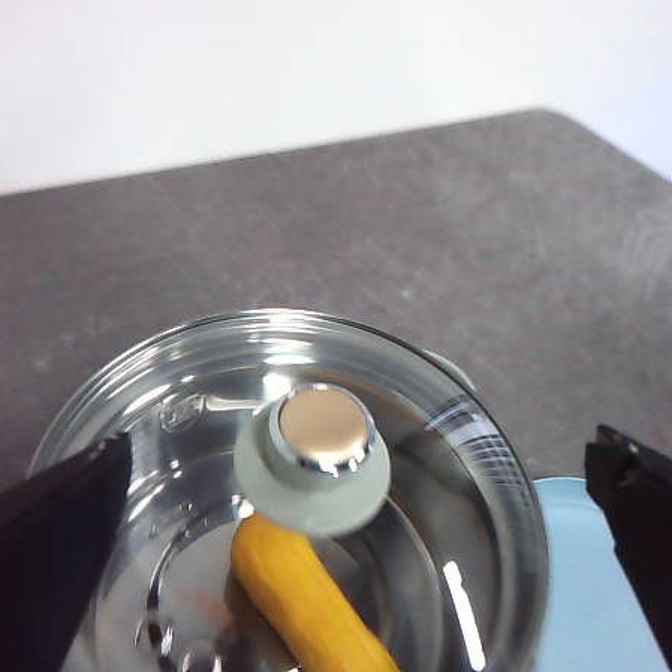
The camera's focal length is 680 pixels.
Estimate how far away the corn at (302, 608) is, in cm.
33.5
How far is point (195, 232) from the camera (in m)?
0.674
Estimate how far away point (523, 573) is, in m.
0.327
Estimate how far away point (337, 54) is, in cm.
79.0
